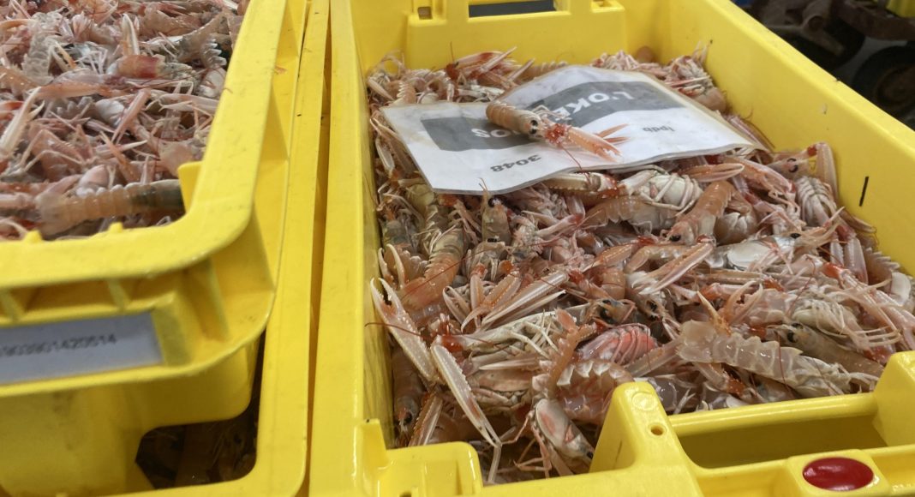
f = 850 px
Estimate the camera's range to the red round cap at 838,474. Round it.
22 inches
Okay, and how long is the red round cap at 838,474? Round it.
2 inches
